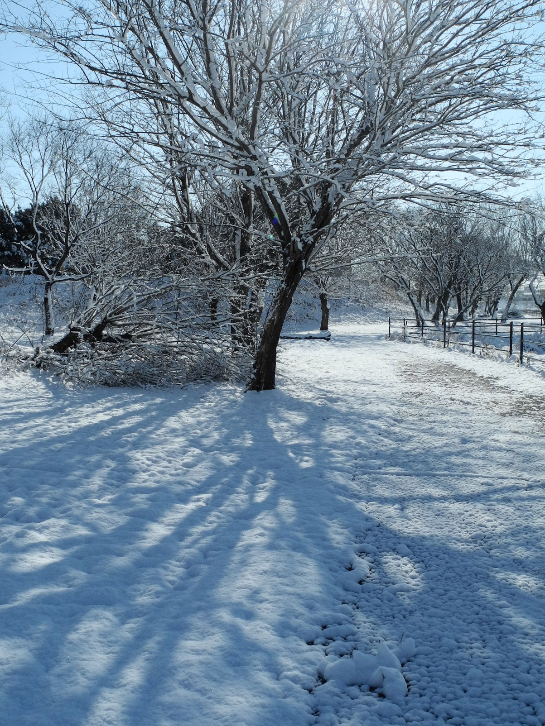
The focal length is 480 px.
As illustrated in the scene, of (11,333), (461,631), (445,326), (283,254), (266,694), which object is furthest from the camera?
(445,326)

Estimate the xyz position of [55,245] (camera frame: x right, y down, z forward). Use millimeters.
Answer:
(-8147, -4407, 17674)

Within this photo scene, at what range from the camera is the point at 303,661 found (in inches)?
103

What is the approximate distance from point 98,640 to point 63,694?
1.35 ft

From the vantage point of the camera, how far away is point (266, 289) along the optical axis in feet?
37.7

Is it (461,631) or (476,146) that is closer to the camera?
(461,631)

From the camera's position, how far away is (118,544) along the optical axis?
146 inches

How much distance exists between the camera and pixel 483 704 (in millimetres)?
2353

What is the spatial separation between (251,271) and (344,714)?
33.3 feet

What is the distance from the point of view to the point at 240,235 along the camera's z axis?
1155cm

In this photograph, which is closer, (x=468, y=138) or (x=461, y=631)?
(x=461, y=631)

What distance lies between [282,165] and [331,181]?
327cm

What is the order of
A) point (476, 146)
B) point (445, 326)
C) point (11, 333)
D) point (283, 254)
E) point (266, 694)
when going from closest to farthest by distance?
point (266, 694), point (476, 146), point (283, 254), point (11, 333), point (445, 326)

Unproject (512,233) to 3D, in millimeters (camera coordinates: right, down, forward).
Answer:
(20216, -10904, 41321)

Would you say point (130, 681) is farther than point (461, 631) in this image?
No

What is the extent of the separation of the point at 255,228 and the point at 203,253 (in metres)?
1.46

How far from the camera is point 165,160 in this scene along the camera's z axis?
9.27m

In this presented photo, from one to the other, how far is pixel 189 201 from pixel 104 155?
6700 mm

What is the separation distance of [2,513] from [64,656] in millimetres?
1944

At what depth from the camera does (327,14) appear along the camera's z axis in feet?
27.2

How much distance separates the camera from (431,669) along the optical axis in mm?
2601

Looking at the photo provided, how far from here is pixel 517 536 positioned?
13.2 ft

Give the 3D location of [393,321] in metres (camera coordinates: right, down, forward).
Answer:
(10.21, -3.49, 40.81)
